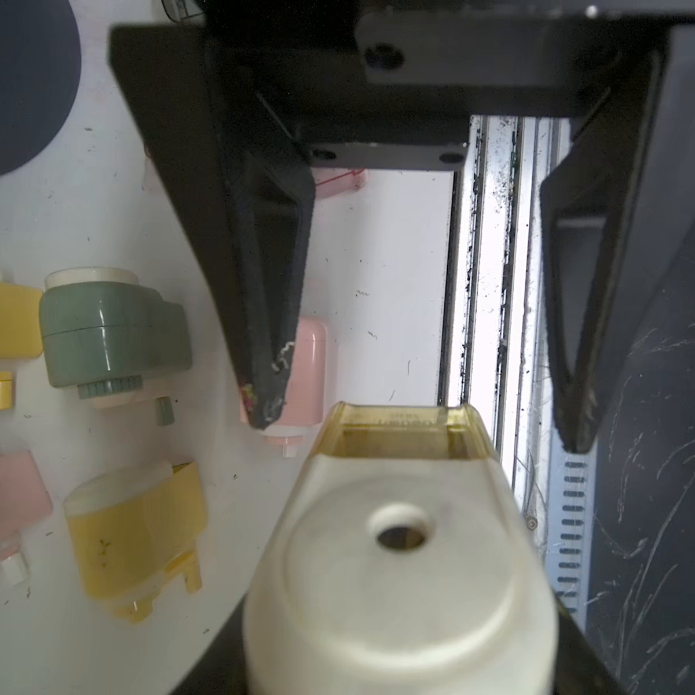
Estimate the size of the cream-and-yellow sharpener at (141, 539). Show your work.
Real span: about 7.8 cm
Edge pixels: (126, 468), (155, 598)
Span in pixels = sqrt((155 - 126)^2 + (598 - 468)^2) = 133 px
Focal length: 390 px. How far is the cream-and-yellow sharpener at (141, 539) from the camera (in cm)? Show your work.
Distance = focal length * real span / span in pixels = 390 * 7.8 / 133 = 22.9 cm
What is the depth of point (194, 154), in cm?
7.3
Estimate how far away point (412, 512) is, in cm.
6.7
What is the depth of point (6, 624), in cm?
30.1
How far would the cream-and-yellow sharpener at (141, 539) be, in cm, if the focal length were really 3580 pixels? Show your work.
Distance = focal length * real span / span in pixels = 3580 * 7.8 / 133 = 210.0 cm
